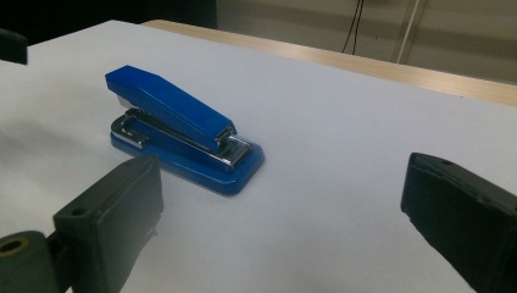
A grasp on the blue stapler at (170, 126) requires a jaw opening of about 57 mm.
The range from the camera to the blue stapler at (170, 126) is 196 mm.
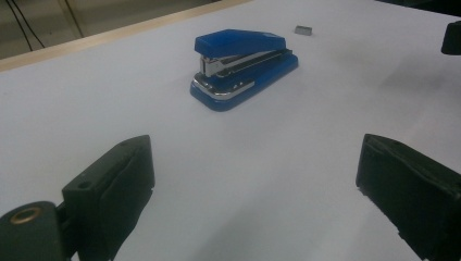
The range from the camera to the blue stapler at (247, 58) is 247 mm.
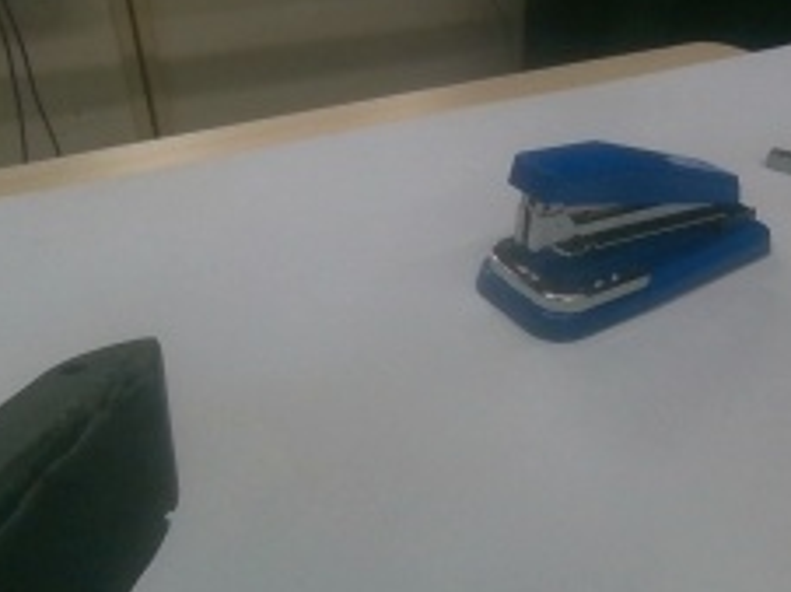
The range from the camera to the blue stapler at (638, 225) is 308 mm.
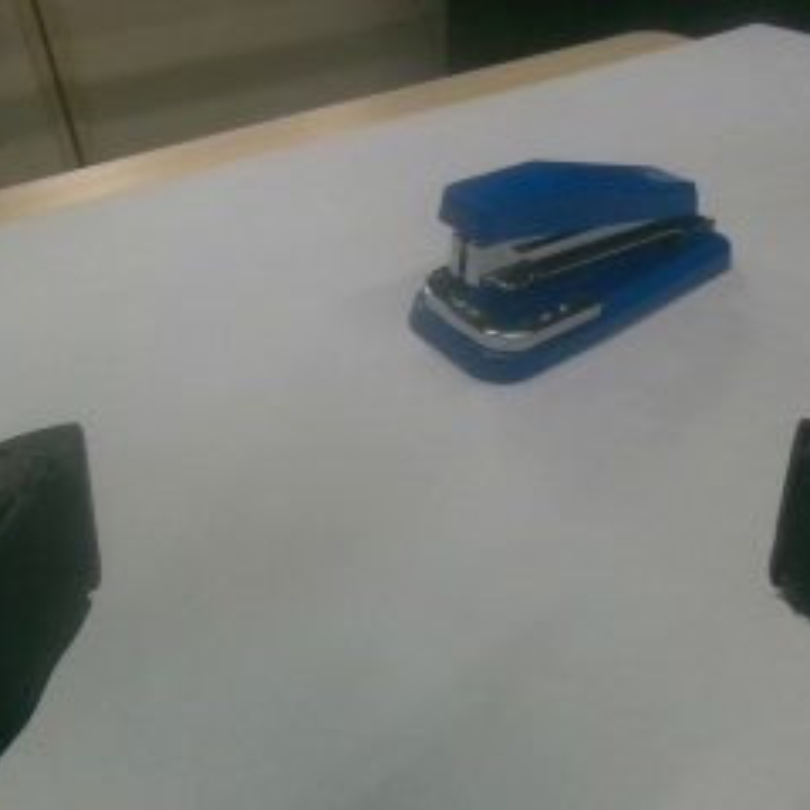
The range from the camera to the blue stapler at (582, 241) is 266 mm.
